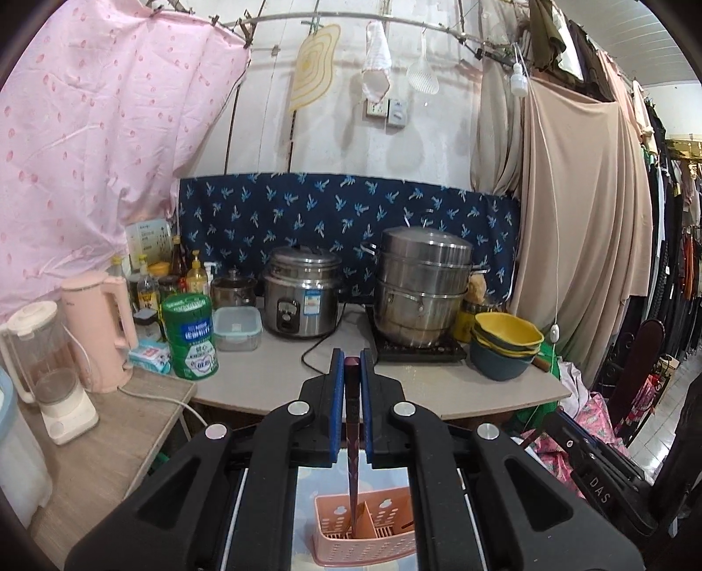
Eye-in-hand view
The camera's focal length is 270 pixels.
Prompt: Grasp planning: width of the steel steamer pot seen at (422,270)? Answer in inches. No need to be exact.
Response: 10 inches.

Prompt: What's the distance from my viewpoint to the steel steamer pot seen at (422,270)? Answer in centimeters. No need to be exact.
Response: 68 centimeters.

